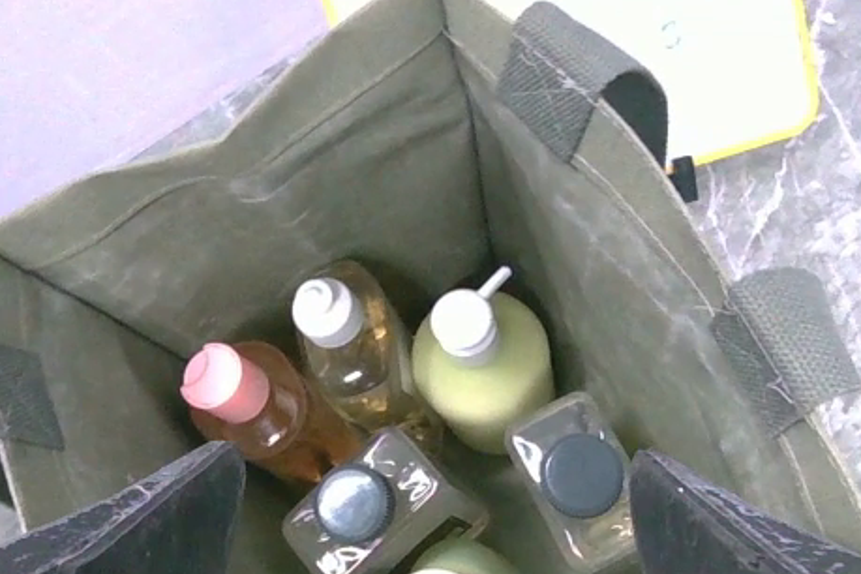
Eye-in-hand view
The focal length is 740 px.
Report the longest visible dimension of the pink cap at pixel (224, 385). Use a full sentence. The estimated length of the pink cap at pixel (224, 385) is 40 mm.
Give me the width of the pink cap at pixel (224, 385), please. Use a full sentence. The real-world width of the pink cap at pixel (224, 385) is close to 28 mm.
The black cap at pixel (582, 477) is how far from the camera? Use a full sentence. The black cap at pixel (582, 477) is at a depth of 308 mm.
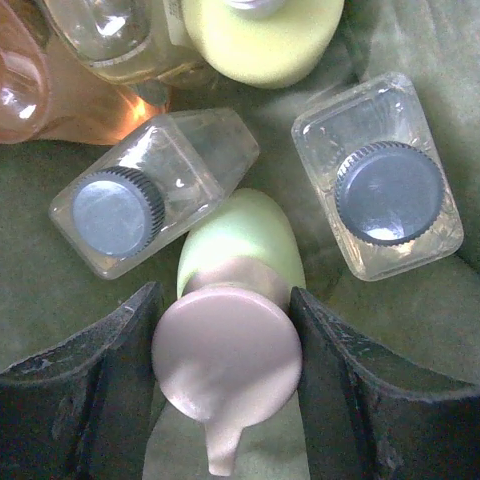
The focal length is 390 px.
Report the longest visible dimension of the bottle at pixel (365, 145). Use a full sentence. The estimated length of the bottle at pixel (365, 145) is 73 mm.
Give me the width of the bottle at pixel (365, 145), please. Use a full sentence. The real-world width of the bottle at pixel (365, 145) is close to 44 mm.
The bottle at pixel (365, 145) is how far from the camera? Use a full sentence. The bottle at pixel (365, 145) is at a depth of 143 mm.
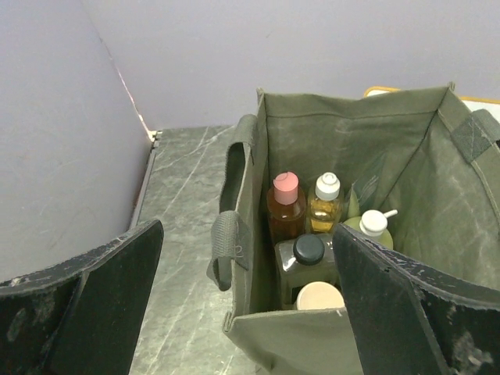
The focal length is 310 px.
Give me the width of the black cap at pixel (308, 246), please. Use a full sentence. The real-world width of the black cap at pixel (308, 246) is close to 35 mm.
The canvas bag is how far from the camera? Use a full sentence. The canvas bag is at a depth of 337 mm.
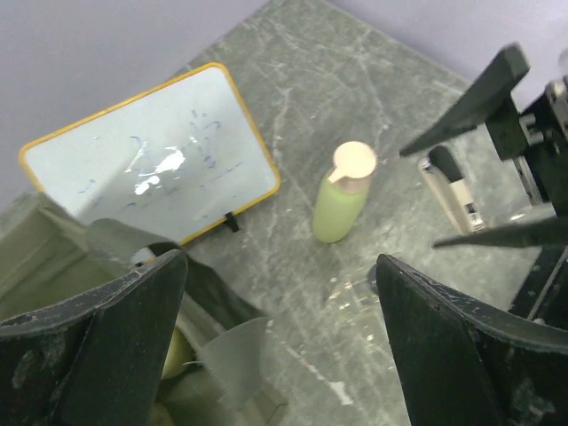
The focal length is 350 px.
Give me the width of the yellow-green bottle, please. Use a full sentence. The real-world width of the yellow-green bottle is close to 57 mm.
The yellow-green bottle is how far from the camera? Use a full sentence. The yellow-green bottle is at a depth of 413 mm.
